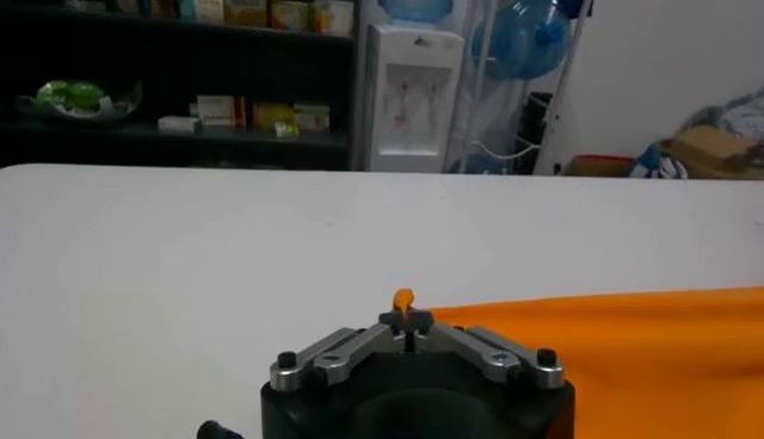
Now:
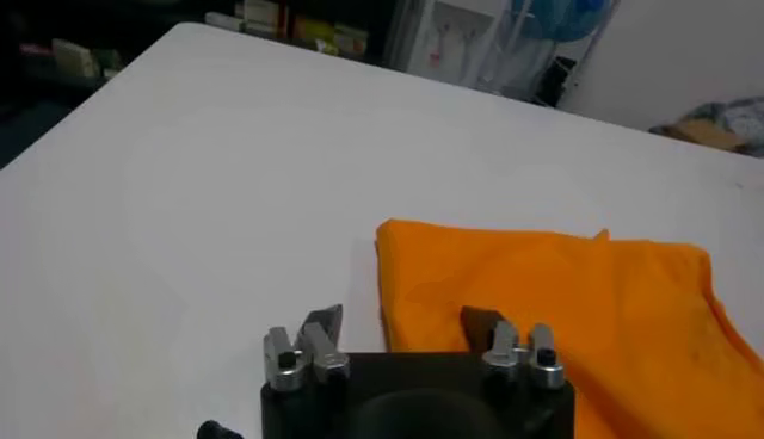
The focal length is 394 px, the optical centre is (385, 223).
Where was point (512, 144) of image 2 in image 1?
[453, 256]
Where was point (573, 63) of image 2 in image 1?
[549, 96]
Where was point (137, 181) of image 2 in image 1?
out of view
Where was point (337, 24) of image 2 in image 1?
[296, 104]
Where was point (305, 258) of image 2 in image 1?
out of view
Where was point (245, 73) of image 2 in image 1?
[51, 231]
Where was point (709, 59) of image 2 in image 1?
[691, 65]
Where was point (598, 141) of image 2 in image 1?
[582, 212]
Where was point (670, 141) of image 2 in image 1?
[678, 184]
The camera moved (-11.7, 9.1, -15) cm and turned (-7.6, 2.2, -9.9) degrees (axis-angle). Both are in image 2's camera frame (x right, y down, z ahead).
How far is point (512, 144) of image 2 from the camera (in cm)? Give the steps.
Match in image 1: (453, 256)
Lens distortion: small
With the camera's turn undone = (453, 256) rotated by (7.6, -2.2, 9.9) degrees = (435, 214)
Parallax in x = 435 - 512 = -77 px
Pixels from centre = 435 - 385 = 50 px
Depth = (focal length · move right - pixels from centre · move ahead) / parallax = (394 · (-11.7) - 50 · (-15)) / (-77) = (-4609.8 - (-750)) / (-77) = -3859.8 / (-77) = 50.1 cm
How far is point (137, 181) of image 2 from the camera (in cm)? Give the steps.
Match in image 1: out of view, so can't triangulate
Depth by eye ≈ 27.0 cm
